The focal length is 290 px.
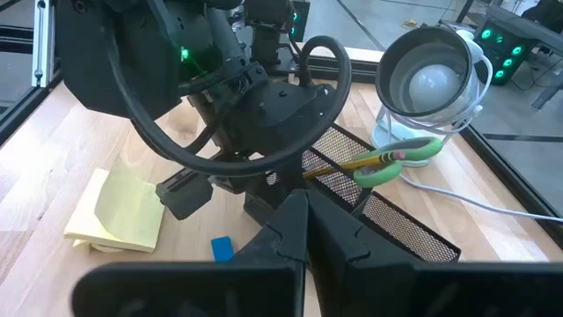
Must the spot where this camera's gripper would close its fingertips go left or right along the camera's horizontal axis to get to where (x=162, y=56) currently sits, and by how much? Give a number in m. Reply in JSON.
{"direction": "left", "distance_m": 0.070}

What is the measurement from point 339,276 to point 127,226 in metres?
0.27

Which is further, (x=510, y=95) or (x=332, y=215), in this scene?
(x=510, y=95)

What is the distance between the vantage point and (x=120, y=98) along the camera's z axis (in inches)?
5.85

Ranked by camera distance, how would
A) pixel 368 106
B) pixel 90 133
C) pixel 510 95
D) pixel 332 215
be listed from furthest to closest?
pixel 510 95 > pixel 368 106 > pixel 90 133 > pixel 332 215

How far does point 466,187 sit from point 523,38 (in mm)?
3198

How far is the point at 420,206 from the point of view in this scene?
391 mm

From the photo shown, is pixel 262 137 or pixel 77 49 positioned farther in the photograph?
pixel 262 137

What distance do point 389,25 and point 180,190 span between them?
427.8cm

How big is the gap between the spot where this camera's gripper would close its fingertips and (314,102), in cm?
10.3

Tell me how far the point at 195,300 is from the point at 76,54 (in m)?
0.16

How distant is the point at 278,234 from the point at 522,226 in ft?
1.54

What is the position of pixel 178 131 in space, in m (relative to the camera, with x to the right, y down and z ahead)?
(-0.155, -0.037, 0.432)

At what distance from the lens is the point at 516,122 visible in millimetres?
2394

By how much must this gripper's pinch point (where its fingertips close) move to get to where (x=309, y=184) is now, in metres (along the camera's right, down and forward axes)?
(0.023, 0.015, 0.233)

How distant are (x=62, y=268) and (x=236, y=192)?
0.19m

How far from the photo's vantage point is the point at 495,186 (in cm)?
44.2

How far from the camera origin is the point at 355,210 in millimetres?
311

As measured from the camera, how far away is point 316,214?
0.08 metres

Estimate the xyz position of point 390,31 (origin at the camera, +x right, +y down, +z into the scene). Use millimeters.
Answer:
(1393, -1592, 3623)

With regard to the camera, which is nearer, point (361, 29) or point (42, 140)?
point (42, 140)

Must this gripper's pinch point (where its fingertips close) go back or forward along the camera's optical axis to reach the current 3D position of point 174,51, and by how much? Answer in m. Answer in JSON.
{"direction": "forward", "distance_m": 0.036}

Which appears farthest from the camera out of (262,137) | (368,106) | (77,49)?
(368,106)

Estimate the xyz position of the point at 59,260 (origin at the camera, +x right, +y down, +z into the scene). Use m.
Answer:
(-0.212, 0.099, 0.271)

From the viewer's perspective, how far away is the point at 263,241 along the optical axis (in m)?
0.07

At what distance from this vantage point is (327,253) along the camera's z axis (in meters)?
0.07

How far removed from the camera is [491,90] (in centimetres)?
279.2
